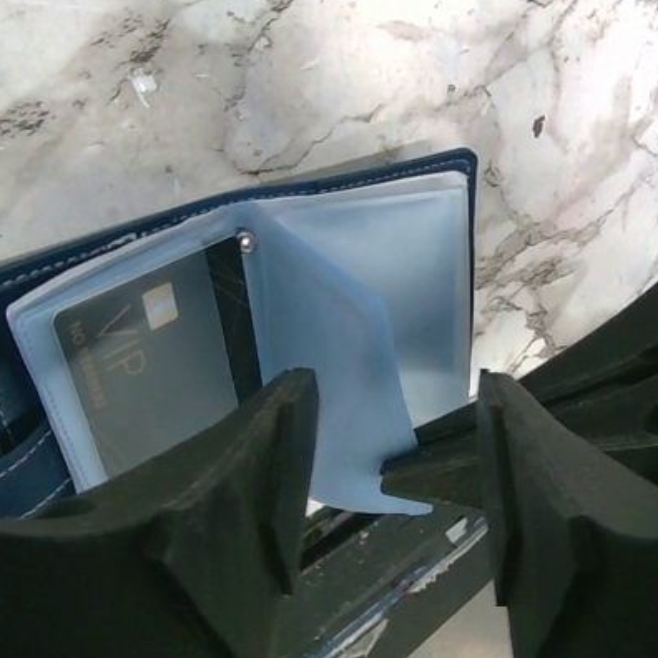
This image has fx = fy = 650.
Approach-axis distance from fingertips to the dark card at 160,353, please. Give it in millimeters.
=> 19 millimeters
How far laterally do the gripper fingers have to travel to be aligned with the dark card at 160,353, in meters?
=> 0.064 meters left
